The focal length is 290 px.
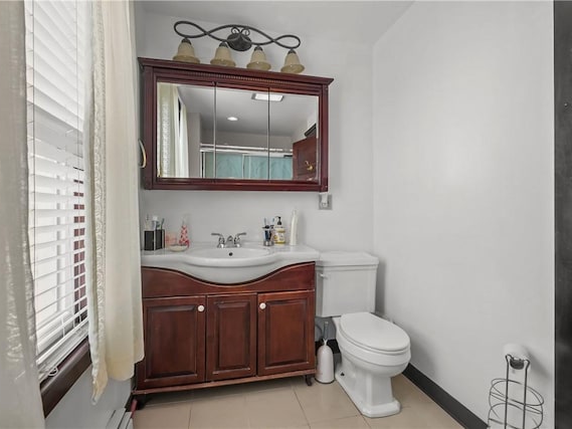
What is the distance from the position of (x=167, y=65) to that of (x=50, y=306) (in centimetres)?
154

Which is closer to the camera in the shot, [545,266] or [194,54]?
[545,266]

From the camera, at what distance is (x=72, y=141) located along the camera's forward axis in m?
1.04

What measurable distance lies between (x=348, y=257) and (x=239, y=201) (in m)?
0.88

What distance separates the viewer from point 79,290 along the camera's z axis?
112cm

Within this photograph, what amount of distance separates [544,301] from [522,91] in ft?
2.85

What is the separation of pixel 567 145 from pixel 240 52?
1945 mm

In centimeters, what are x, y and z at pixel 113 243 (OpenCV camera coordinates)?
(-64, 11, 103)

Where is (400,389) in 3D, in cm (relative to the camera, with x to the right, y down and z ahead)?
(71, 109, 182)

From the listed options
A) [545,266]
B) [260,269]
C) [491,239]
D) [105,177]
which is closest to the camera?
[105,177]

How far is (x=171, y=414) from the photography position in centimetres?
155

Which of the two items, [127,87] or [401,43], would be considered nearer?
[127,87]

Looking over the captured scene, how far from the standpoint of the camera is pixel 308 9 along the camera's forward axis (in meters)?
1.92

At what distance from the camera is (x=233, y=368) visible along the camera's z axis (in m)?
1.68

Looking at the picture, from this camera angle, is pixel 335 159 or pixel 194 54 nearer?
pixel 194 54

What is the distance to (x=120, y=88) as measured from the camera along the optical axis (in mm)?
1045

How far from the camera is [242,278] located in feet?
5.40

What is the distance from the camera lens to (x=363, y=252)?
7.45ft

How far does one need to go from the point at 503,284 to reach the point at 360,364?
79cm

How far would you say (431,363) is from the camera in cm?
174

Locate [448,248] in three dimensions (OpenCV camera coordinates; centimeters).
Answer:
(90, 19, 163)

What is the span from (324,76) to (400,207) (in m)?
1.17

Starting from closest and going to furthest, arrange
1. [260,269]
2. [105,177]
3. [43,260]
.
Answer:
[43,260], [105,177], [260,269]
